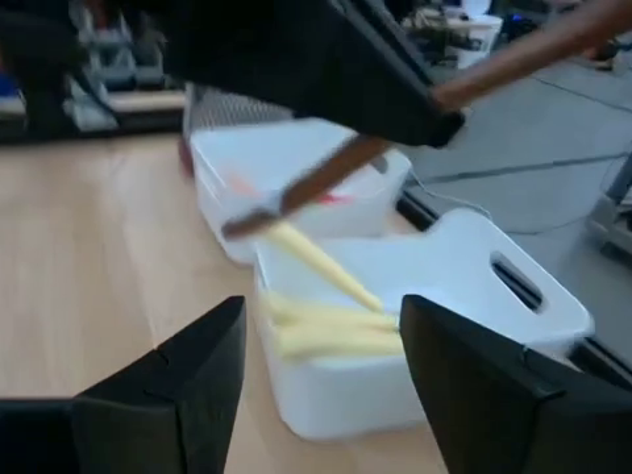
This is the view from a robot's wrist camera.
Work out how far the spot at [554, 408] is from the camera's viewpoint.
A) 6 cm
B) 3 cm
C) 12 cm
A

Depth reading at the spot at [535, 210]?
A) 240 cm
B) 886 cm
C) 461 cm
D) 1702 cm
A

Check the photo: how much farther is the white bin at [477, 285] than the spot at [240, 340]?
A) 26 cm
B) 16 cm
A

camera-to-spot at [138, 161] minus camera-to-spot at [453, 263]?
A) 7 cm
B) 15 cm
B

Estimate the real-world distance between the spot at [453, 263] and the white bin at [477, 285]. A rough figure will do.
3 cm

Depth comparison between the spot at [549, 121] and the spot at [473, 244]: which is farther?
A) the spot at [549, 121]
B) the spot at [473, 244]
A

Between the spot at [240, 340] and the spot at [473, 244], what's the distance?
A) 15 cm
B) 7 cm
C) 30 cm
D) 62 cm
C

